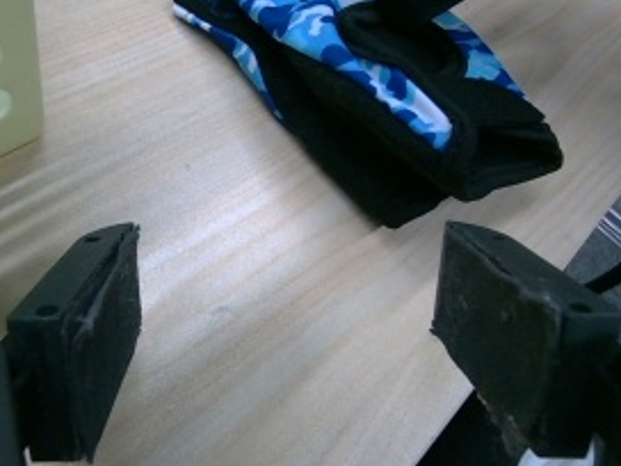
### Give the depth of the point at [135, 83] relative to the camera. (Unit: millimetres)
About 150 millimetres from the camera.

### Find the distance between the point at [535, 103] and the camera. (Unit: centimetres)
21.4 centimetres, roughly.

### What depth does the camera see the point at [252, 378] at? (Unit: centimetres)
12.0 centimetres or so.

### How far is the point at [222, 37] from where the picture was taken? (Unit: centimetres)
Estimated at 16.6 centimetres.

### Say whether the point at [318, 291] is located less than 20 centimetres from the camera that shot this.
yes

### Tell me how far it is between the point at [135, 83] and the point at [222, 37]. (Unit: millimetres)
~35 millimetres

